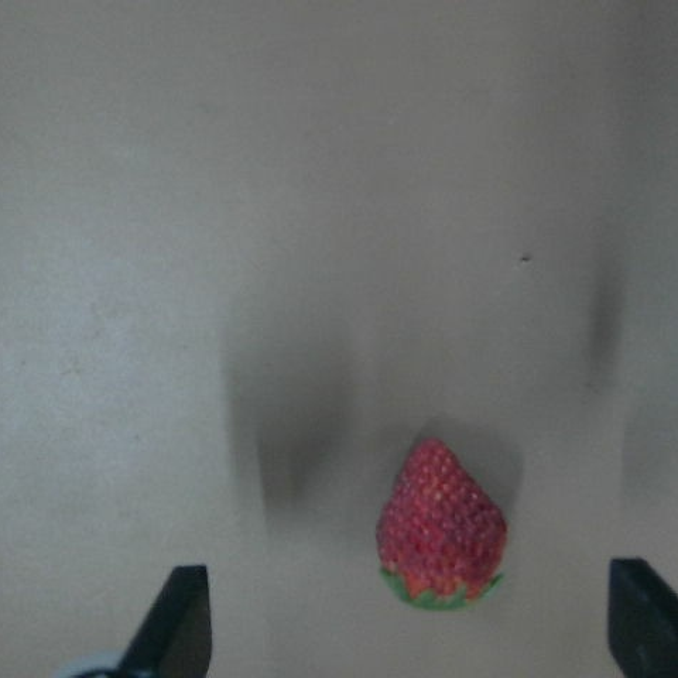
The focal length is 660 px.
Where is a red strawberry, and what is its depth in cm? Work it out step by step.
Location: (442, 530)
Endpoints: (394, 485), (483, 593)
Span in the image = sqrt((483 - 394)^2 + (593 - 485)^2) = 140 px
True span ≈ 3.2 cm
Distance from the camera = focal length * true span / span in the image = 660 * 3.2 / 140 = 15.1 cm
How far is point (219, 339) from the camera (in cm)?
16.1
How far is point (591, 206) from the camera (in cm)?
15.8
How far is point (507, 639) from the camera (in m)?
0.19
